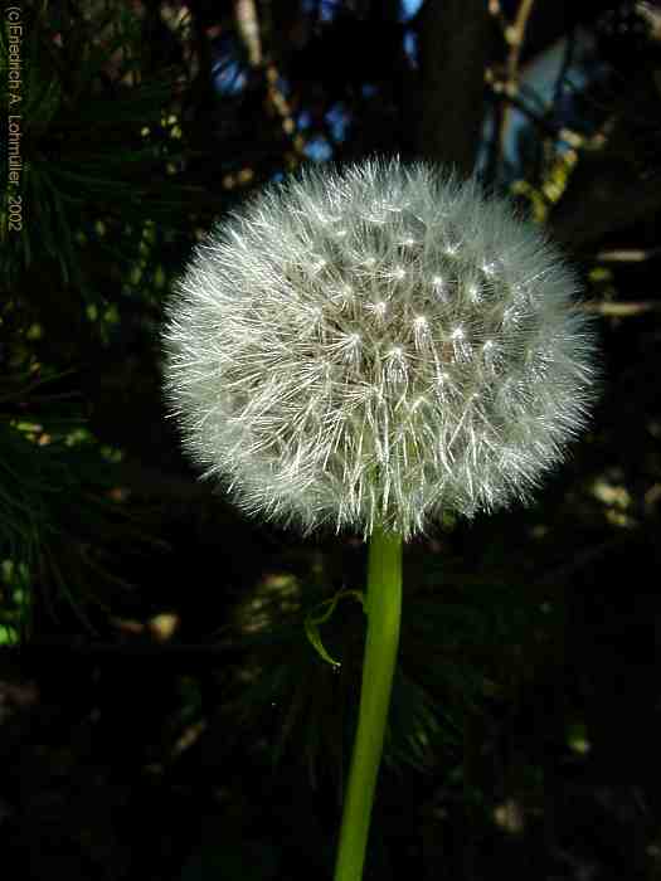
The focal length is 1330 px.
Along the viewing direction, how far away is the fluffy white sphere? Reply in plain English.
The camera depth at the fluffy white sphere is 5.7 in.

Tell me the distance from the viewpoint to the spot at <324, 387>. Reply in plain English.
Along the camera's viewing axis, the spot at <324, 387> is 5.8 in out.

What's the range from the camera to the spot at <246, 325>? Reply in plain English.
From the lens, the spot at <246, 325> is about 6.0 in away.

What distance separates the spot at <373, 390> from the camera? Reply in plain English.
The camera's distance to the spot at <373, 390> comes out to 5.7 in.

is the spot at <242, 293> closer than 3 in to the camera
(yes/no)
No.

